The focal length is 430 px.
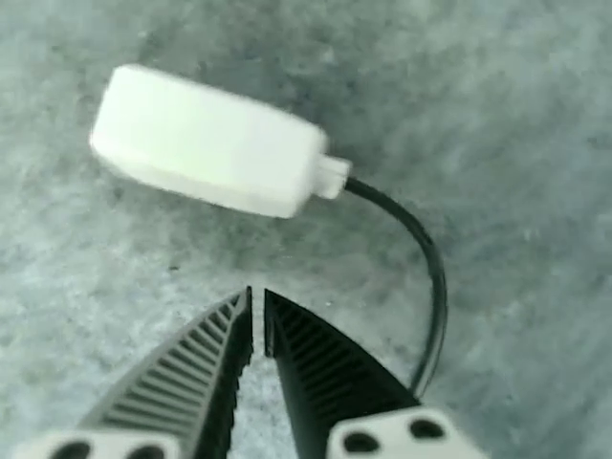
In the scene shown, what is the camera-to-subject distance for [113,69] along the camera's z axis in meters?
0.110

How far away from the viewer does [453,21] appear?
101mm

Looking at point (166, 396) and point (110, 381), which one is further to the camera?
point (110, 381)

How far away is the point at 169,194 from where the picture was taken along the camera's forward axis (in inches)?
4.76

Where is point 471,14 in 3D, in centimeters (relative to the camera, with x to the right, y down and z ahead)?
(3.9, -5.0, 10.0)

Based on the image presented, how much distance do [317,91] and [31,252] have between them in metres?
0.097

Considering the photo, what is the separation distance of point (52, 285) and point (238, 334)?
70mm

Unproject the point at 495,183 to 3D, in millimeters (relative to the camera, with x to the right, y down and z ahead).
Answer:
(51, -13, 114)

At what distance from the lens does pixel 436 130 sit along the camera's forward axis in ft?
0.362

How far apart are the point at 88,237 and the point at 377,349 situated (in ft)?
0.307

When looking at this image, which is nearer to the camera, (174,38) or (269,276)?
(174,38)

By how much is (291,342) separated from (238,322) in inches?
0.56

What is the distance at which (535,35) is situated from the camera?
0.101 m

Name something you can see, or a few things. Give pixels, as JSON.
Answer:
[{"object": "white outlet block", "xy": [211, 143]}]

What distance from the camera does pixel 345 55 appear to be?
105mm

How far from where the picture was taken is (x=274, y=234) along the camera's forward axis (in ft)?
0.405

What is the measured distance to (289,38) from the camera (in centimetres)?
10.5
